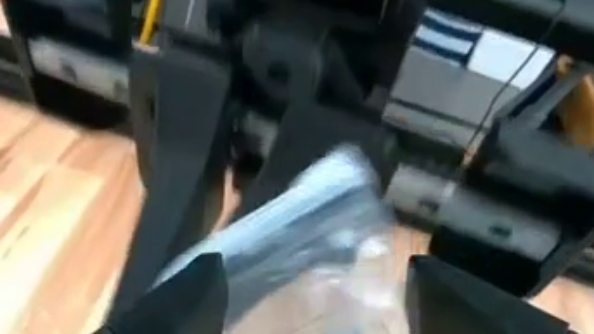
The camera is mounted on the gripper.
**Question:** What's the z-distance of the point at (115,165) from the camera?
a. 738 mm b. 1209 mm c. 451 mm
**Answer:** c

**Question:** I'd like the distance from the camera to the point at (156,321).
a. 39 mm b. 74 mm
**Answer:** b

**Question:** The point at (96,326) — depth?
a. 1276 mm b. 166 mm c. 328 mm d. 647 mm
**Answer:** c

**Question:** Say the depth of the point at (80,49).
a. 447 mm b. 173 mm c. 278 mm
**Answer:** b

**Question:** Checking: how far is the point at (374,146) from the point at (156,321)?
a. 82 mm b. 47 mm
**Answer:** a

